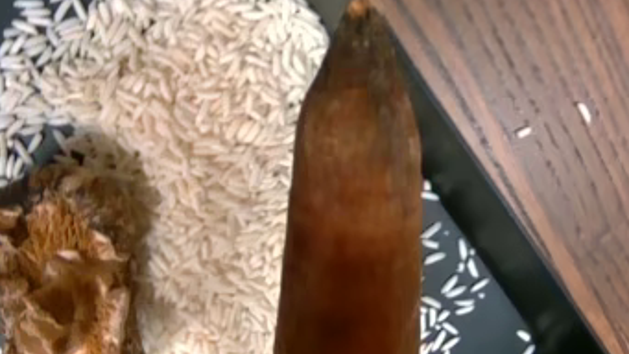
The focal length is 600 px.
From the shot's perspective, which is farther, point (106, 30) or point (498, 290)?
point (498, 290)

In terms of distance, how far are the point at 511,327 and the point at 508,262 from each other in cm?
2.1

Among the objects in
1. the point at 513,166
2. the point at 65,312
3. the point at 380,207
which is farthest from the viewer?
the point at 513,166

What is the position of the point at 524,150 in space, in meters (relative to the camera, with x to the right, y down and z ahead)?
(0.060, -0.007, 0.167)

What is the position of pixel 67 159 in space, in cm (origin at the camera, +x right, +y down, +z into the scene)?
(-6.3, -0.4, 15.6)

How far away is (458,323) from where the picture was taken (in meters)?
0.177

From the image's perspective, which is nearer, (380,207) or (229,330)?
(380,207)

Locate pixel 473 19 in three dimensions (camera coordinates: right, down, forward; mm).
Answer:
(42, -41, 157)

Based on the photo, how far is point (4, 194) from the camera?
0.470 ft

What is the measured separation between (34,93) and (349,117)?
0.360ft

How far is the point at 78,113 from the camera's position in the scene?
0.154 m

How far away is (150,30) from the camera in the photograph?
15.0 centimetres

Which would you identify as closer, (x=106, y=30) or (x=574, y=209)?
(x=106, y=30)

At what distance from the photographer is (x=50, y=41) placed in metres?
0.150

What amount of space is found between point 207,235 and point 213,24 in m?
0.054

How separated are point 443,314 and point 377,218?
4.40 inches

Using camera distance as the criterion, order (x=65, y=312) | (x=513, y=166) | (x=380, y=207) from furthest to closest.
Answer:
(x=513, y=166), (x=65, y=312), (x=380, y=207)

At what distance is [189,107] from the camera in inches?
6.05

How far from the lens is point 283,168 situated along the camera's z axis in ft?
0.523

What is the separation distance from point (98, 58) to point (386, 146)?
0.102m

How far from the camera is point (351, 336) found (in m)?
0.075

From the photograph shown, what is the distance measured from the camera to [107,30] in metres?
0.150

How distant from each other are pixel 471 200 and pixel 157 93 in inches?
3.50
